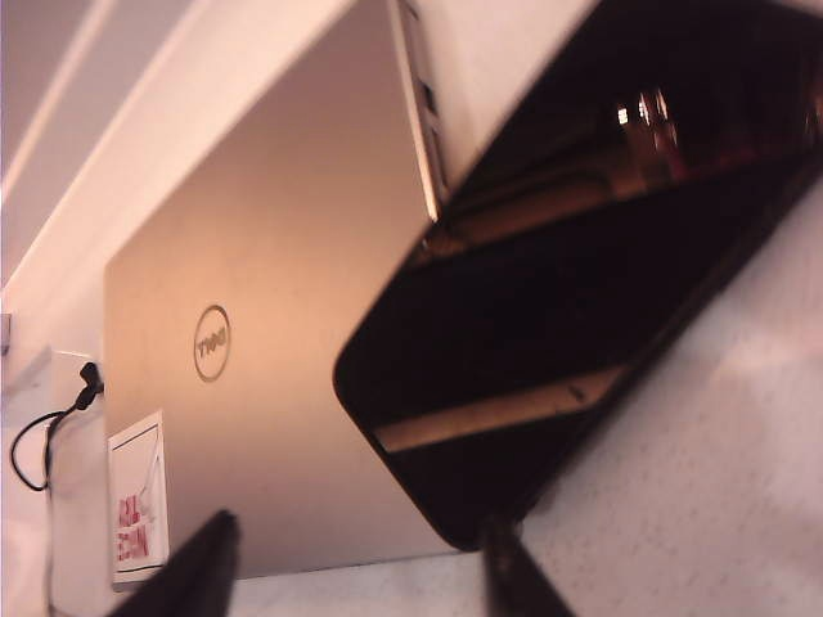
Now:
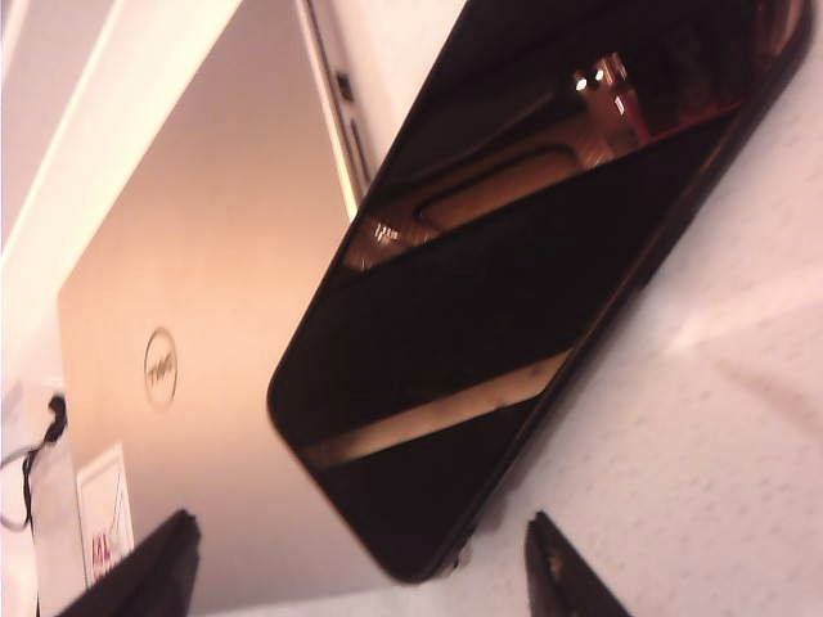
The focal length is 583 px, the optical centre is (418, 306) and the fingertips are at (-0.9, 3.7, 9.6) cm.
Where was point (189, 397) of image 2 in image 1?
[240, 372]
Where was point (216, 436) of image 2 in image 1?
[266, 410]
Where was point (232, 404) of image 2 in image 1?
[285, 381]
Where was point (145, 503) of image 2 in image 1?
[183, 471]
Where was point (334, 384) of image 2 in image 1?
[404, 366]
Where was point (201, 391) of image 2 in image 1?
[253, 367]
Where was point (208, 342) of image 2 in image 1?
[266, 321]
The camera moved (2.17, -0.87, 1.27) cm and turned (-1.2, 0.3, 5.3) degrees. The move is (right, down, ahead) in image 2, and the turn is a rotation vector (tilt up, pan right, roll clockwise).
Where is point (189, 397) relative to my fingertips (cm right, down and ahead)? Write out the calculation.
In image 1: (240, 372)
Lens distortion: small
Without the rotation = (240, 372) rotated by (1.2, -0.3, -5.3) degrees = (243, 376)
Shift in x = 243 − 189 = 54 px
Pixels from centre = 243 − 418 = -175 px
Depth = (focal length × move right − pixels from centre × move ahead) ÷ shift = (583 × 2.17 − (-175) × 1.27) ÷ 54 = (1265.11 − (-222.25)) ÷ 54 = 1487.36 ÷ 54 = 27.5 cm
Right of the camera = (x − centre x) × depth ÷ focal length = (189 − 418) × 27.5 ÷ 583 = -10.8 cm
Down from the camera = (y − centre y) × depth ÷ focal length = (397 − 306) × 27.5 ÷ 583 = 4.3 cm
From the fingertips = (right, down, depth) − fingertips = (-10.8, 4.3, 27.5) − (-0.9, 3.7, 9.6) = (-9.9, 0.6, 17.9) cm
Would the fingertips close on that exact spot? no
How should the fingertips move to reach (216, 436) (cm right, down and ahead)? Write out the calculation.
In image 1: (266, 410)
Lens distortion: small
Without the rotation = (266, 410) rotated by (1.2, -0.3, -5.3) degrees = (273, 411)
Shift in x = 273 − 216 = 57 px
Pixels from centre = 273 − 418 = -145 px
Depth = (focal length × move right − pixels from centre × move ahead) ÷ shift = (583 × 2.17 − (-145) × 1.27) ÷ 57 = (1265.11 − (-184.15)) ÷ 57 = 1449.26 ÷ 57 = 25.4 cm
Right of the camera = (x − centre x) × depth ÷ focal length = (216 − 418) × 25.4 ÷ 583 = -8.8 cm
Down from the camera = (y − centre y) × depth ÷ focal length = (436 − 306) × 25.4 ÷ 583 = 5.7 cm
From the fingertips = (right, down, depth) − fingertips = (-8.8, 5.7, 25.4) − (-0.9, 3.7, 9.6) = (-7.9, 2.0, 15.8) cm
Would the fingertips close on that exact spot? no
